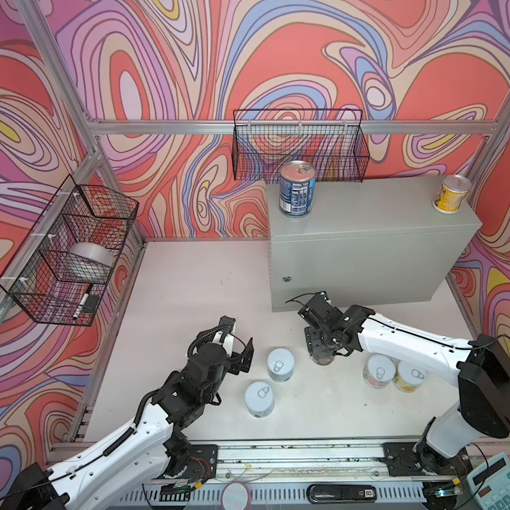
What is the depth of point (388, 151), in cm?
102.6
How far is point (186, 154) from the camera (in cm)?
101.3
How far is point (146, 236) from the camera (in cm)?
126.3
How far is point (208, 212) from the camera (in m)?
1.19
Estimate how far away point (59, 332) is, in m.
0.81
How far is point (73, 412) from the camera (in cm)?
85.2
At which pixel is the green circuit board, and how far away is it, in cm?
(169, 493), 72.1 cm
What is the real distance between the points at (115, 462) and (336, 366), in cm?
60.2
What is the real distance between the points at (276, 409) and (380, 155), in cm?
85.5
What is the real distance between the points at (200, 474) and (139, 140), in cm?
94.2
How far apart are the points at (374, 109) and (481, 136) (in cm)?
34.9
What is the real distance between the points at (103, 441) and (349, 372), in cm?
63.5
